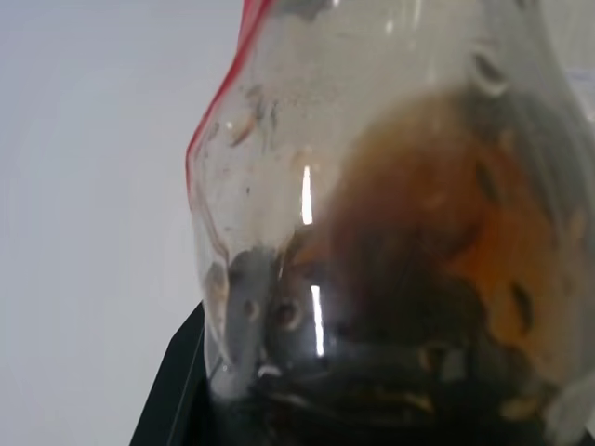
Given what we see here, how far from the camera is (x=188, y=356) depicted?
0.068 metres

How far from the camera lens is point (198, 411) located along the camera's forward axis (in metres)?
0.062

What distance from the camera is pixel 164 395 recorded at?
2.43 inches

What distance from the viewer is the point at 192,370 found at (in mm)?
66

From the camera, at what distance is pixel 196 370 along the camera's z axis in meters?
0.066

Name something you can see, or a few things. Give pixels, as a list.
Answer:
- bottle (400,242)
- drink (371,353)
